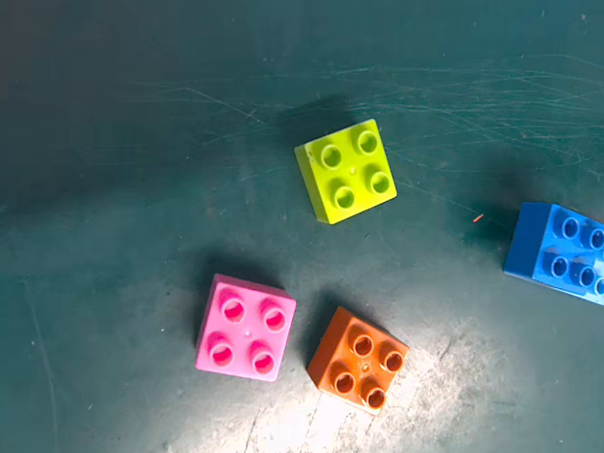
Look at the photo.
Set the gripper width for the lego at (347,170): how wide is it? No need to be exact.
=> 3 centimeters
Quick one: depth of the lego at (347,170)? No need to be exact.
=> 18 centimeters
